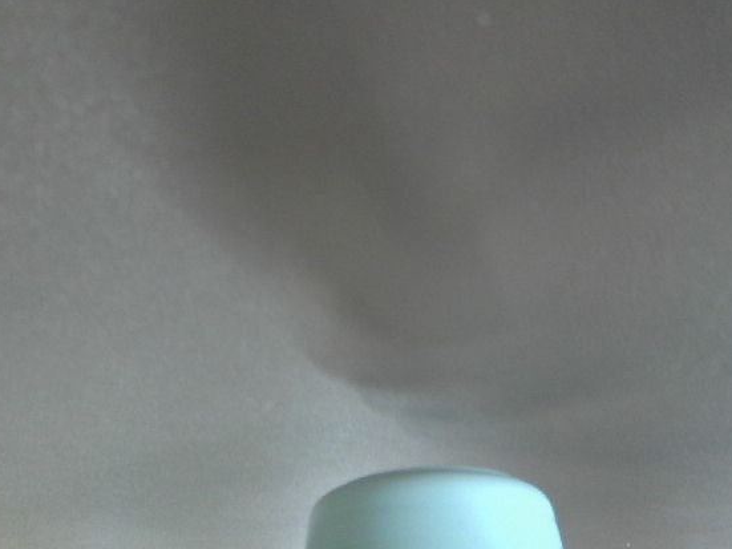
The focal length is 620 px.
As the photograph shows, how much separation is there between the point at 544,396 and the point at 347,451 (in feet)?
0.21

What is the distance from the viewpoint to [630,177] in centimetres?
7.8

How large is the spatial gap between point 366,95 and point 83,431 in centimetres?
13.1

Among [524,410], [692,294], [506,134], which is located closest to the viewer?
[506,134]

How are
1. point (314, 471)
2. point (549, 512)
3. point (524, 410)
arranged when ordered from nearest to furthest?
point (549, 512), point (524, 410), point (314, 471)

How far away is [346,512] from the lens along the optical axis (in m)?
0.12

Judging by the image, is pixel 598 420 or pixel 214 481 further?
pixel 214 481

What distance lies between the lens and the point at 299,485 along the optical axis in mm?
217

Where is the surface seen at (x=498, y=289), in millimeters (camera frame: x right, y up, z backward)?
(22, -2, -102)

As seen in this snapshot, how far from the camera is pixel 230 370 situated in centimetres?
12.8

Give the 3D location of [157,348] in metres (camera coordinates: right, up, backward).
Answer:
(-0.039, -0.014, -0.118)

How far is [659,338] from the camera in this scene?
12.1cm

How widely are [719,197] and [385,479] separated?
0.256 feet

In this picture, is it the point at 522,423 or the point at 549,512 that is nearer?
the point at 549,512

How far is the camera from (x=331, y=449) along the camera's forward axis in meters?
0.18

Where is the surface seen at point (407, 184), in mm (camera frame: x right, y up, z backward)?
(5, 11, -78)

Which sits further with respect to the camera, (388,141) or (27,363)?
(27,363)

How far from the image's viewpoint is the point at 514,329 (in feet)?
0.38

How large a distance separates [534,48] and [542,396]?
10.5 centimetres

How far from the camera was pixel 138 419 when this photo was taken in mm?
153

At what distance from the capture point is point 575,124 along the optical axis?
0.229ft

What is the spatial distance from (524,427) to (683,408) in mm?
42
